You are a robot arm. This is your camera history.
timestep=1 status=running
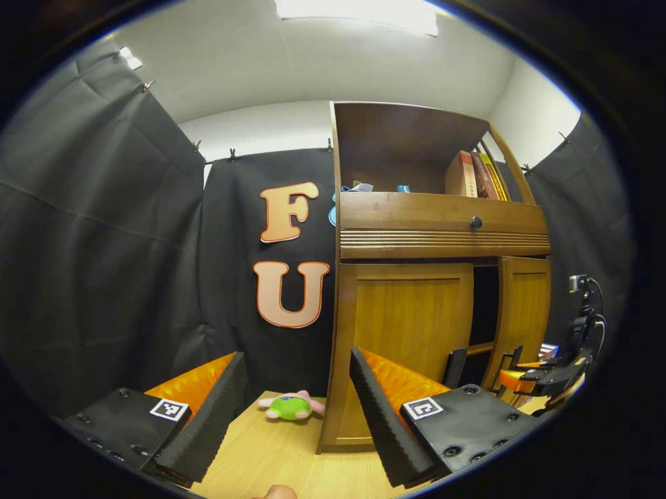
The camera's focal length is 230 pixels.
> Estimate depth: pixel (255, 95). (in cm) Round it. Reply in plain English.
The depth of pixel (255, 95) is 172 centimetres.
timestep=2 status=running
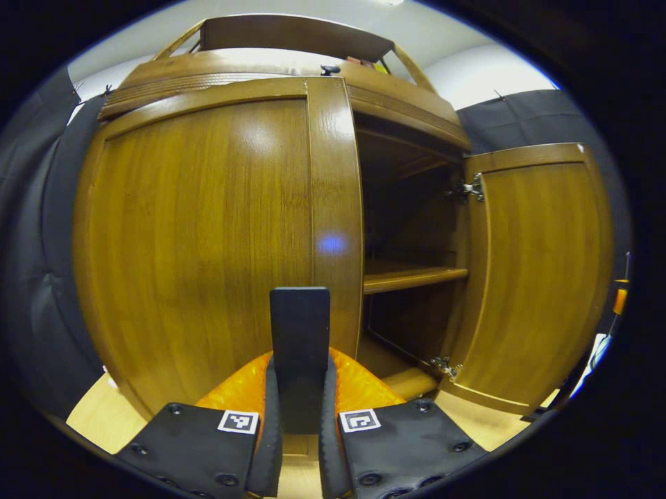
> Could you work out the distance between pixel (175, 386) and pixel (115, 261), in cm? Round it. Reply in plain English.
Between pixel (175, 386) and pixel (115, 261), the distance is 17 centimetres.
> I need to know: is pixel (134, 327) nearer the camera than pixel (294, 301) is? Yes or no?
No
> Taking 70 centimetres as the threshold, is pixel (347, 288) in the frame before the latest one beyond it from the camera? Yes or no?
No
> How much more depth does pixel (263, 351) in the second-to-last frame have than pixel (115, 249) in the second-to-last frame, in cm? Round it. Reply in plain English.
The additional distance from the camera to pixel (263, 351) in the second-to-last frame, beyond pixel (115, 249) in the second-to-last frame, is 51 centimetres.
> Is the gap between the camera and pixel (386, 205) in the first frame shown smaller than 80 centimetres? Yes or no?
Yes
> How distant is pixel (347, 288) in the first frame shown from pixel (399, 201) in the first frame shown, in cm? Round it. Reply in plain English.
Measured in 3D, the distance from pixel (399, 201) in the first frame shown to pixel (347, 288) in the first frame shown is 22 centimetres.
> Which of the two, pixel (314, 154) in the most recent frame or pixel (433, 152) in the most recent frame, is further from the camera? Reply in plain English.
Ranking pixel (314, 154) in the most recent frame and pixel (433, 152) in the most recent frame by depth, the farther comes out as pixel (433, 152) in the most recent frame.
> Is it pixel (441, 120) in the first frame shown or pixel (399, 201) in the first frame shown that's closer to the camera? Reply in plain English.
Measured from the camera, the closer of pixel (441, 120) in the first frame shown and pixel (399, 201) in the first frame shown is pixel (399, 201) in the first frame shown.
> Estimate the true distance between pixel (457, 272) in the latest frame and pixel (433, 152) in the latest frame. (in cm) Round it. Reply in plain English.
Taking depth into account, pixel (457, 272) in the latest frame and pixel (433, 152) in the latest frame are 22 centimetres apart.
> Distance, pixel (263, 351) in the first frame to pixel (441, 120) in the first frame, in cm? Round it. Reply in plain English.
distance from pixel (263, 351) in the first frame to pixel (441, 120) in the first frame is roughly 134 centimetres
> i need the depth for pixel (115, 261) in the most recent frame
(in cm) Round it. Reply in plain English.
The range from the camera to pixel (115, 261) in the most recent frame is 13 centimetres.
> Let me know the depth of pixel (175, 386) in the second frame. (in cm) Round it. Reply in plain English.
The camera sees pixel (175, 386) in the second frame at a depth of 15 centimetres.
